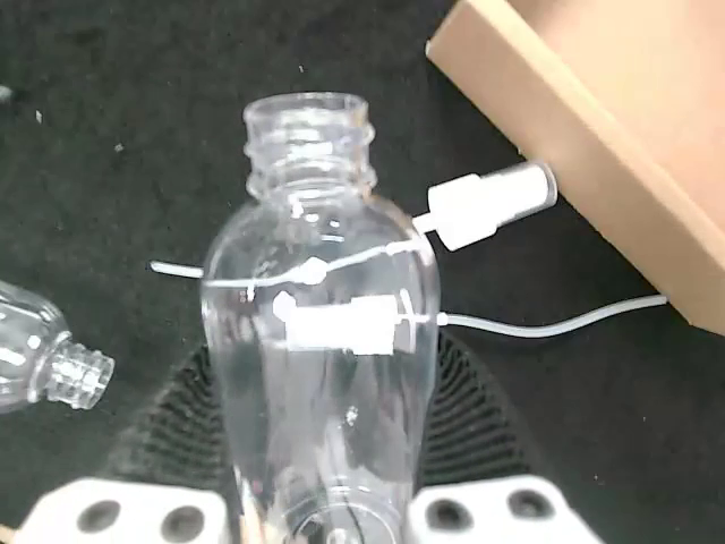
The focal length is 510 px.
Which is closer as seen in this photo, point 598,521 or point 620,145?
point 620,145

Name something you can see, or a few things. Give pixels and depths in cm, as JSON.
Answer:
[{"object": "uncapped bottle", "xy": [322, 339], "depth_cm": 9.6}]

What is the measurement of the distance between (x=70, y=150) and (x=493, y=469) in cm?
17.7

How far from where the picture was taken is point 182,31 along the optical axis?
7.22 inches

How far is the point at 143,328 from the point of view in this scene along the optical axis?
0.19 meters

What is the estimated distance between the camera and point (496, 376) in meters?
0.21

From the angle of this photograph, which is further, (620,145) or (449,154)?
(449,154)

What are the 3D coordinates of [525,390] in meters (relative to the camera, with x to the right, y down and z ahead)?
(0.068, 0.050, 0.207)

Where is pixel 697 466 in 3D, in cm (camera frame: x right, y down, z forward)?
(14.4, 8.5, 21.7)

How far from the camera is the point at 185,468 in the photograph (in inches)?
3.42

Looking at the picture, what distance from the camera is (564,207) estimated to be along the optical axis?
200mm

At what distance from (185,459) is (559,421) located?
168mm

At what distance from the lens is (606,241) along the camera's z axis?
0.20 metres

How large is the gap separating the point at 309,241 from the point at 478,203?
4.02 inches

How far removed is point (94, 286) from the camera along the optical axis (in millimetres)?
190

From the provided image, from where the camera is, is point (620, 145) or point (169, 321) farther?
point (169, 321)

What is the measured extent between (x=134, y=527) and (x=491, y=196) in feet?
0.49

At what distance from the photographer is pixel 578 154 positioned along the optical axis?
0.16 metres
